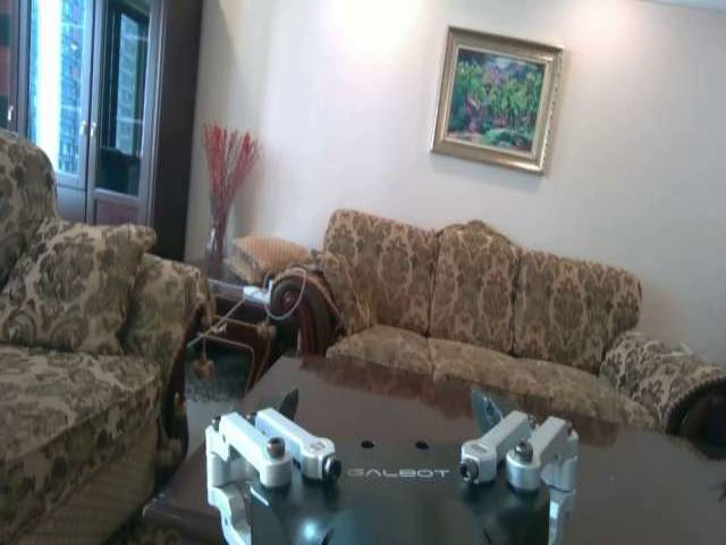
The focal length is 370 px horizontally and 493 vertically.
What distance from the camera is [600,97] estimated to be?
2.536 meters

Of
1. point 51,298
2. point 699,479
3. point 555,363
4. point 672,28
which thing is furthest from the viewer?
point 672,28

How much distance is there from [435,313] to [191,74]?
2164mm

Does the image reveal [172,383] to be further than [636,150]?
No

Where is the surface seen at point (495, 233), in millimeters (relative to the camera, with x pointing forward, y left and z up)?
(2538, -872, 224)

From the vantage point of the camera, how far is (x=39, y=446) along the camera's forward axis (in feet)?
2.720

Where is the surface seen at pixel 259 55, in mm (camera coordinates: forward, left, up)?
(2705, 811, 1227)

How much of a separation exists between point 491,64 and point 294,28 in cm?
142.6

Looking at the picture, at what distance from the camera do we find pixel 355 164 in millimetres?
2703

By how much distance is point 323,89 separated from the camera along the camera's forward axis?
8.807ft

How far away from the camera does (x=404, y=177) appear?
268.3 centimetres

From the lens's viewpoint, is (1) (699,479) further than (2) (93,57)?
No

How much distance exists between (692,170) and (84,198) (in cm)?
415.4

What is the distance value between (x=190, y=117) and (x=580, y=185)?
9.338 feet

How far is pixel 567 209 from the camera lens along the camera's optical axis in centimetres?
260.2

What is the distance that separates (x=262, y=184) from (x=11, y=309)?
1720 millimetres

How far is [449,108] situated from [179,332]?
81.73 inches

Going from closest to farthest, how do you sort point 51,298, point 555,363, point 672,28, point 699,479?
point 699,479, point 51,298, point 555,363, point 672,28

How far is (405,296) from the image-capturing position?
237.3cm

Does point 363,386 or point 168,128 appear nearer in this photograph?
point 363,386

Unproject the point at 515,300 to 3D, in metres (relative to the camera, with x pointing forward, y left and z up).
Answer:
(2.366, -0.945, -0.115)

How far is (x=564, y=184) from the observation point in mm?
2594

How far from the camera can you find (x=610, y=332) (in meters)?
2.277
